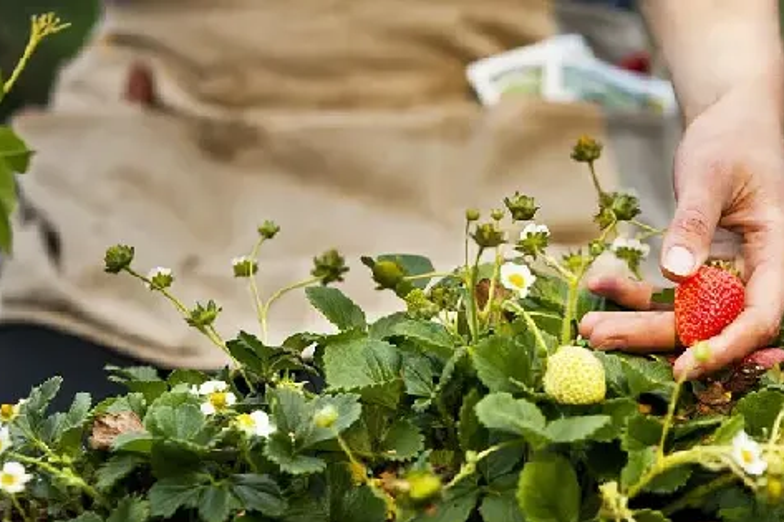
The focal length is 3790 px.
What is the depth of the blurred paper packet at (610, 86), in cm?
251.4
